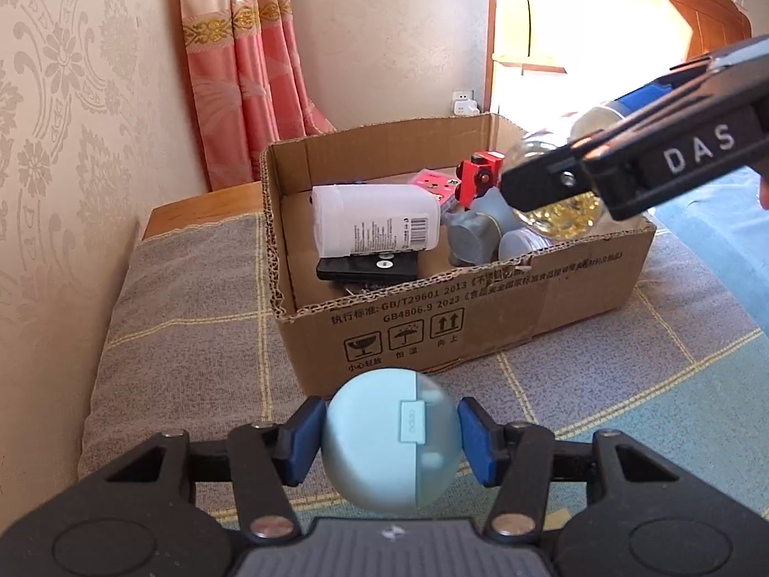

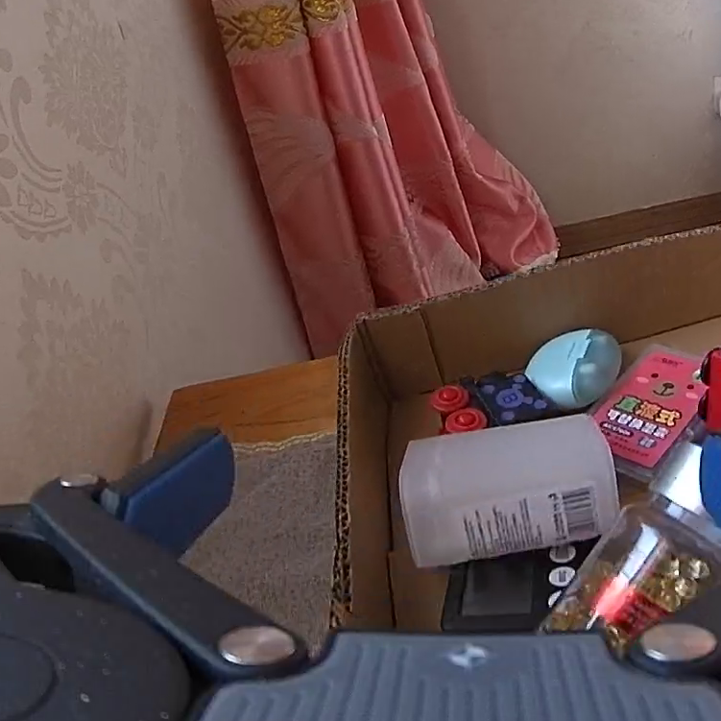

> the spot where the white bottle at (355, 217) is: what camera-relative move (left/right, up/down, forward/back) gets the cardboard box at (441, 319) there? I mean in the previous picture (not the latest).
Left by 5.0 centimetres, then up by 6.5 centimetres, then forward by 3.7 centimetres.
